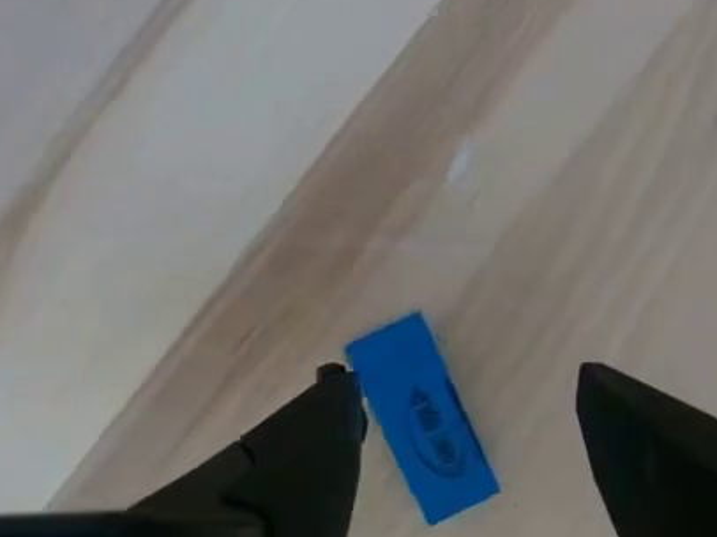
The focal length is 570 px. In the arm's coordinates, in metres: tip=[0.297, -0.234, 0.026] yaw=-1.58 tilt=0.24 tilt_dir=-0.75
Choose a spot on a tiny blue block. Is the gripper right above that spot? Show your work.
Tiny blue block: at (422, 414)
Where the gripper would land: (437, 343)
Gap right in the image ≈ -0.004 m
Gap up in the image ≈ -0.016 m
Image right, in the arm's axes = (cos(yaw), sin(yaw)) = (cos(-1.58), sin(-1.58)) = (-0.009, -1.000)
Image up, in the arm's axes = (-sin(yaw), cos(yaw)) = (1.000, -0.009)
Move = gap right × image right + gap up × image up = -0.004 × (-0.009, -1.000) + (-0.016) × (1.000, -0.009) = (-0.016, 0.004) m
New position = tip + move = (0.297, -0.234) + (-0.016, 0.004) = (0.281, -0.230) m
Length of the move = √((-0.016)² + 0.004²) = 0.016 m
Lined up (within 0.02 m)? 0.016 < 0.02, so yes
